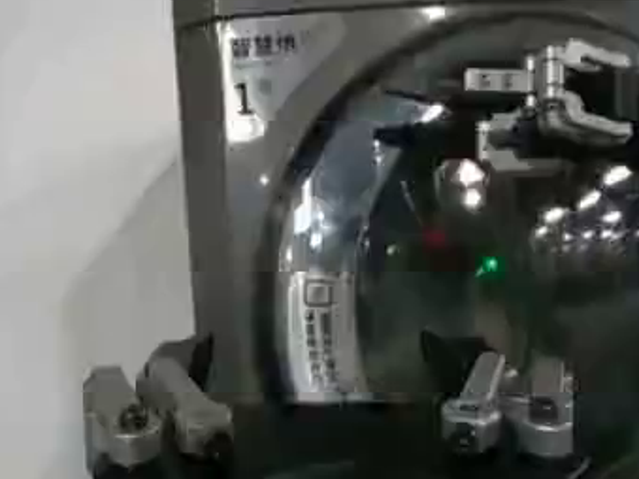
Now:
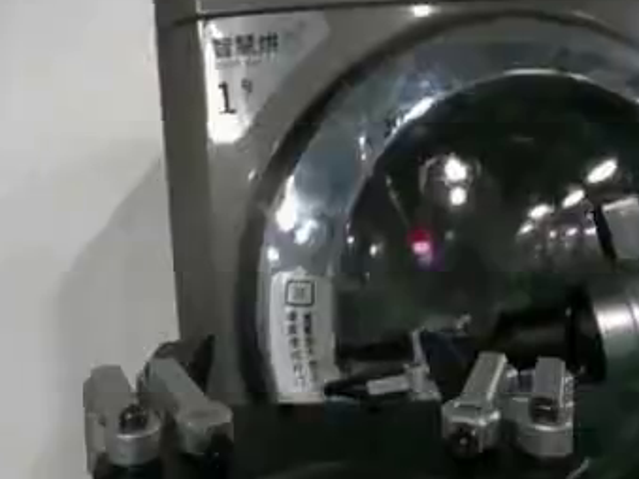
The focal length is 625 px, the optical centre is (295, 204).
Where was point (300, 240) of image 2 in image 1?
[317, 241]
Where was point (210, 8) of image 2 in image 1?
[227, 9]
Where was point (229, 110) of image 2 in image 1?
[247, 110]
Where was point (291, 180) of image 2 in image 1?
[308, 180]
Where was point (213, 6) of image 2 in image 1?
[231, 7]
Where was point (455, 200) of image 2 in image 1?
[470, 202]
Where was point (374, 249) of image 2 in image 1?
[390, 251]
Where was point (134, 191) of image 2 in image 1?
[146, 192]
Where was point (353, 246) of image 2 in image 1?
[369, 247]
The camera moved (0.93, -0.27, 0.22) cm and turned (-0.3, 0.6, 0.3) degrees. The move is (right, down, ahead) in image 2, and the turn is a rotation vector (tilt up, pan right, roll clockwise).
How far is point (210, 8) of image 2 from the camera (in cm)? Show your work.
Same point in image 1: (227, 9)
Lens distortion: small
With the camera's turn undone = (227, 9) rotated by (0.3, -0.6, -0.3) degrees = (219, 6)
Shift in x = 219 − 210 = 9 px, too small to triangulate
Estimated depth ≈ 61.3 cm
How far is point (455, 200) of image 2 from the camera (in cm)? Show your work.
Same point in image 1: (470, 202)
Lens distortion: small
With the camera's turn undone = (470, 202) rotated by (0.3, -0.6, -0.3) degrees = (463, 198)
Shift in x = 463 − 455 = 8 px, too small to triangulate
Estimated depth ≈ 63.2 cm
